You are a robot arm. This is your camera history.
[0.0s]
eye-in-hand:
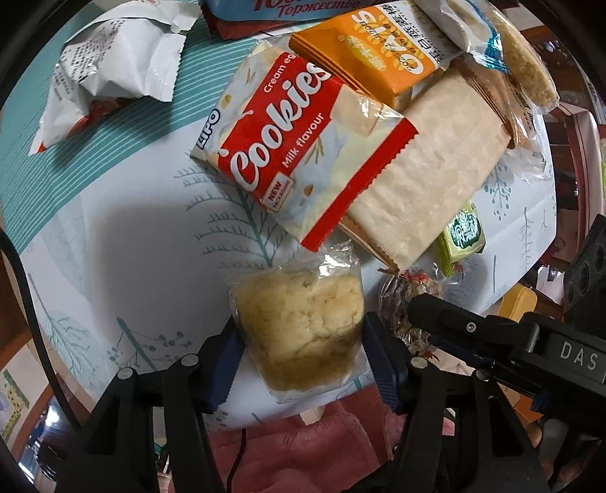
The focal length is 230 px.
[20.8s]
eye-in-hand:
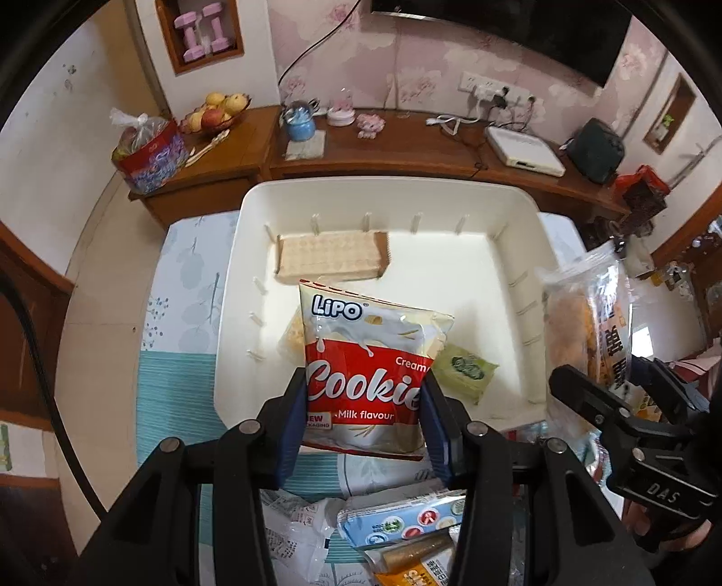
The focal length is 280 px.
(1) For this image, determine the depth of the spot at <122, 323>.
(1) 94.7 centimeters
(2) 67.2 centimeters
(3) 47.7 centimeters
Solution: (1) 94.7 centimeters
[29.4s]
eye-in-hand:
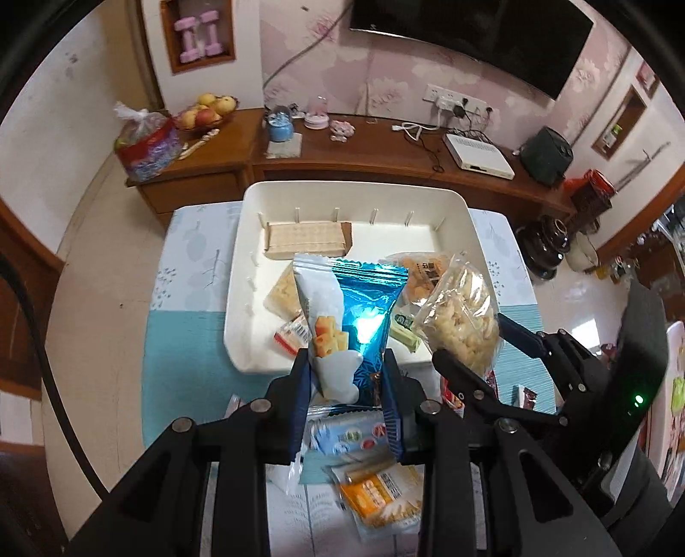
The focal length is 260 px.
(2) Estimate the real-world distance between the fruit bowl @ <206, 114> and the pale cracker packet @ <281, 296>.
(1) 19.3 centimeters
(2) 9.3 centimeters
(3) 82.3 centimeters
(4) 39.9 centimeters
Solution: (3) 82.3 centimeters
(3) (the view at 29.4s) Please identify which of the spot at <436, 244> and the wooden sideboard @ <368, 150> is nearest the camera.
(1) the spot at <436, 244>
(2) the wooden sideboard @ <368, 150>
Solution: (1) the spot at <436, 244>
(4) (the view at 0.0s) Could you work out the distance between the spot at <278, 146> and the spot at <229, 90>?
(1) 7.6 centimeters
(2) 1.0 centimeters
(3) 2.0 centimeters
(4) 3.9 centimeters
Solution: (4) 3.9 centimeters
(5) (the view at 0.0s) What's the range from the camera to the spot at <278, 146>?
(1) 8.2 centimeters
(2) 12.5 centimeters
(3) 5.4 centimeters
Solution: (1) 8.2 centimeters
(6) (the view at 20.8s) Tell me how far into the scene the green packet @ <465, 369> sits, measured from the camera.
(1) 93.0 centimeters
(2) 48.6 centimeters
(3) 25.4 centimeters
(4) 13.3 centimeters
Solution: (3) 25.4 centimeters
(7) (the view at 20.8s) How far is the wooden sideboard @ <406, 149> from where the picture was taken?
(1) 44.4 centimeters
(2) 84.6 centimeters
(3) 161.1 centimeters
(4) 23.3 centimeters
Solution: (2) 84.6 centimeters
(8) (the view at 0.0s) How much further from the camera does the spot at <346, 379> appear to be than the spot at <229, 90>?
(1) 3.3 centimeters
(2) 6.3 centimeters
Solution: (1) 3.3 centimeters
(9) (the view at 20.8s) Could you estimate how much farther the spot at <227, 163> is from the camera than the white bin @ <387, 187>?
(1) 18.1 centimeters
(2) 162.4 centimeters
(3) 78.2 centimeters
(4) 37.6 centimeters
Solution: (4) 37.6 centimeters
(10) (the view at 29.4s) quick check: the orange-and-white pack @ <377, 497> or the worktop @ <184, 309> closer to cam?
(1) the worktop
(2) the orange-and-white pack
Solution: (2) the orange-and-white pack
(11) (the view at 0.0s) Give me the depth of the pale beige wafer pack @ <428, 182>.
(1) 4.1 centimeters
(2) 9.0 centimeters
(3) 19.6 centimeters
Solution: (2) 9.0 centimeters
